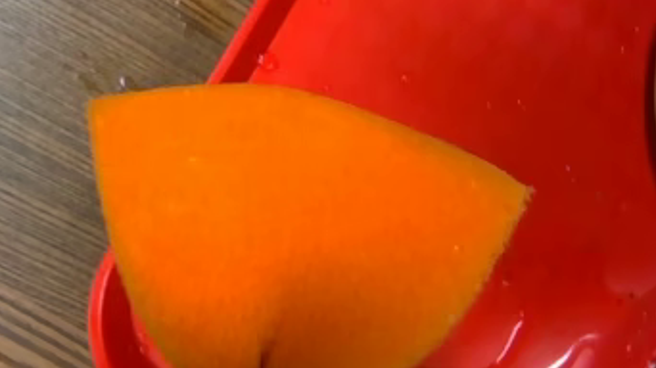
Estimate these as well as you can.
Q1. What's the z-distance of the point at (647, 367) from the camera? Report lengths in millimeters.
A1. Somewhere near 293 millimeters.

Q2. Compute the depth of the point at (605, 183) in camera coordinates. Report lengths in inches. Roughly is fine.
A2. That's 11 inches.

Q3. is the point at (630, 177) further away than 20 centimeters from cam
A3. Yes

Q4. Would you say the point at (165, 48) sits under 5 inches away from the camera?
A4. No

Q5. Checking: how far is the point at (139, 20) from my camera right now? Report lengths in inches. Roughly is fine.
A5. About 9 inches.

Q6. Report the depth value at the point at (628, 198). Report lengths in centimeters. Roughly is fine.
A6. I'd say 28 centimeters.

